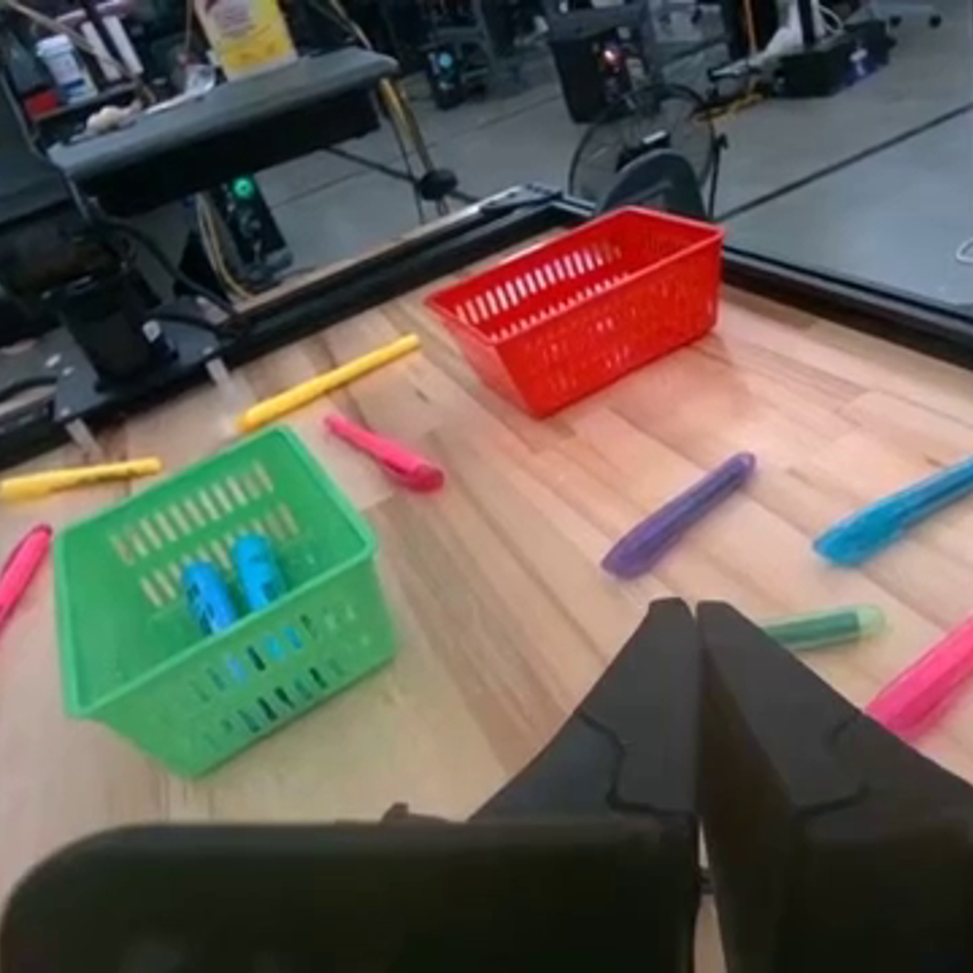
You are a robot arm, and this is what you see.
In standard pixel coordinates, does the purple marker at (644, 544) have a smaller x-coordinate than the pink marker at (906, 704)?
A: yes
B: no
A

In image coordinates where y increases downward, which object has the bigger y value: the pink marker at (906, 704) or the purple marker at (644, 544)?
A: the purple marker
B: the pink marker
B

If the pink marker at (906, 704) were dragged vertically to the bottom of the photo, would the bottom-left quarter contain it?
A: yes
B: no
B

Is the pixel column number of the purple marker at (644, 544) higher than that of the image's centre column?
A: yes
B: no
A

